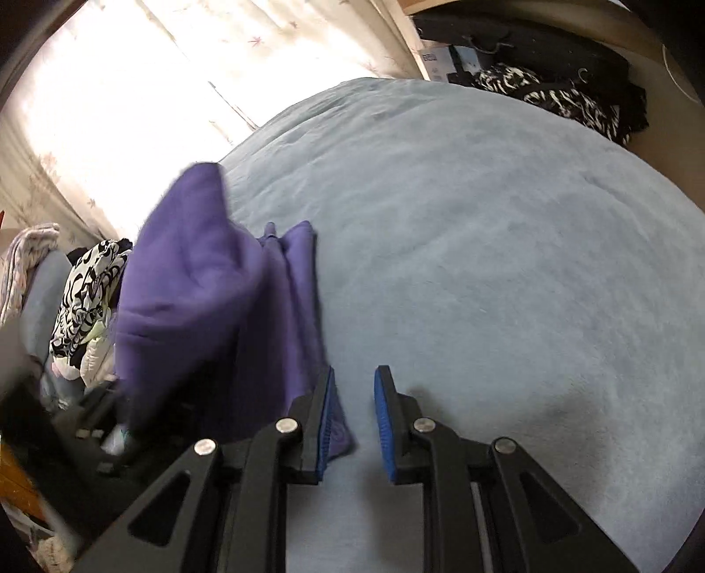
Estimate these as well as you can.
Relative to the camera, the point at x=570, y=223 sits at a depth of 15.7 centimeters.
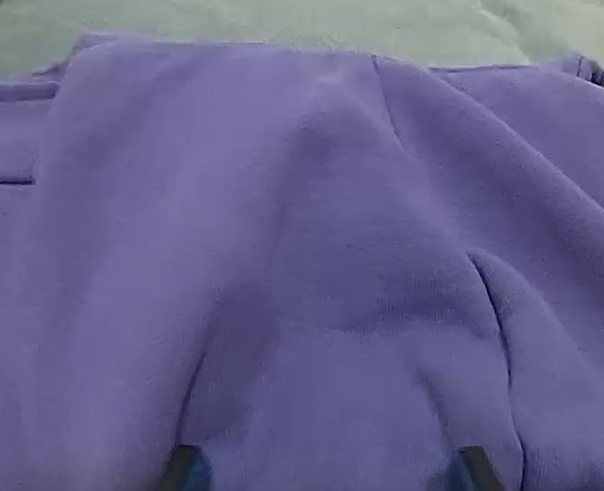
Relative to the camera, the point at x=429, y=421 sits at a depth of 11.5 centimeters.
